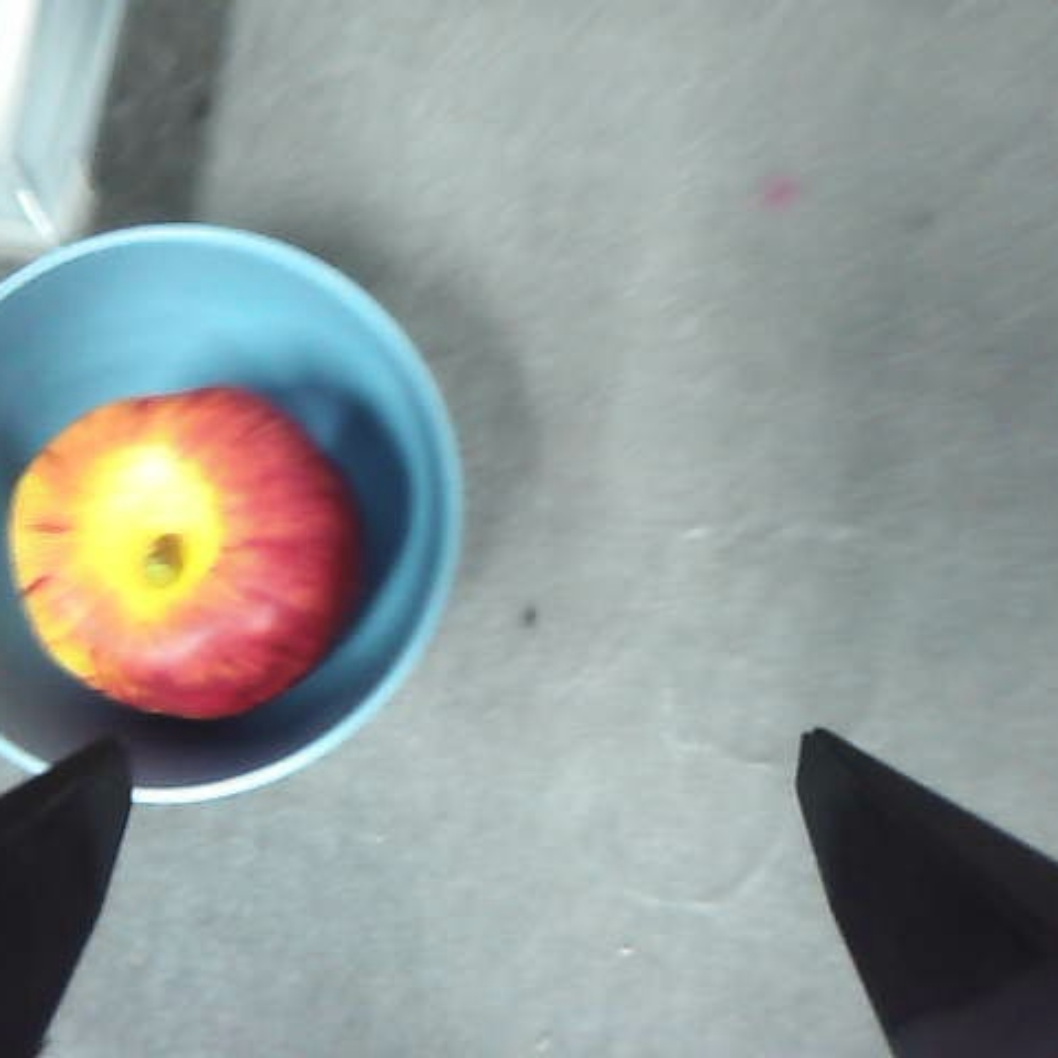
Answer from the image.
Which side of the image, right or left, is nearer to the apple? left
Would a person facing the camera need to reach to their right to get the apple? yes
